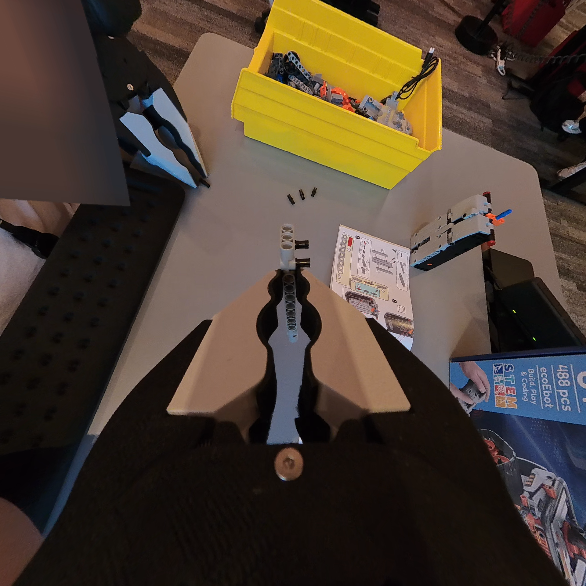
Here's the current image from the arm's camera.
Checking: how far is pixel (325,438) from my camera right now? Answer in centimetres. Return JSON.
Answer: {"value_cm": 27.9}
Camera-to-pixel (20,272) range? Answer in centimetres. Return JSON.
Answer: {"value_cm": 26.0}
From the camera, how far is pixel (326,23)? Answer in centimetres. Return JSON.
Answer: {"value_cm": 39.5}
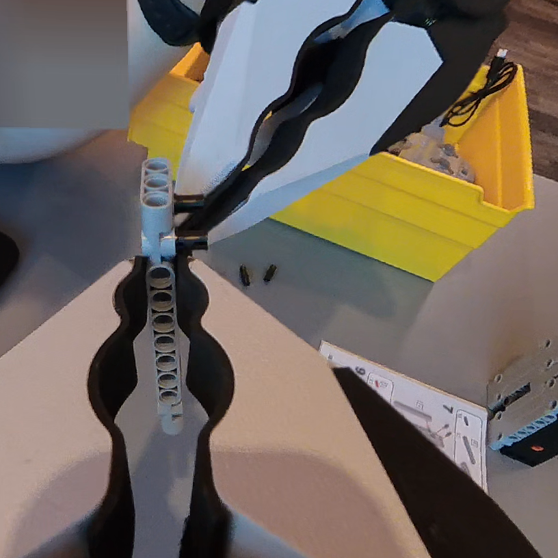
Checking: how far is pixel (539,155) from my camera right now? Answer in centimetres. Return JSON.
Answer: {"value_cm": 224.6}
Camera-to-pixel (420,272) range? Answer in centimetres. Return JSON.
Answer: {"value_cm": 49.1}
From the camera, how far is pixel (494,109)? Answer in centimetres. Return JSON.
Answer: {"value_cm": 55.8}
